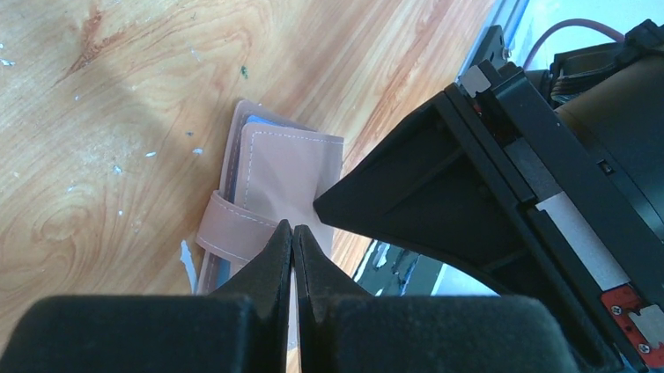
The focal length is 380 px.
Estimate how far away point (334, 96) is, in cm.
22.7
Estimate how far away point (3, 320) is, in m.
0.12
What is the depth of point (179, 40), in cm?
15.2
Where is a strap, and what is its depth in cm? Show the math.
Position in the image: (234, 231)
Edges: (219, 256), (244, 210)
Span in the image = √((244 − 219)² + (256 − 210)²) = 52 px
Actual span ≈ 2.2 cm
Distance from the camera = focal length × actual span / span in the image = 380 × 2.2 / 52 = 16.1 cm
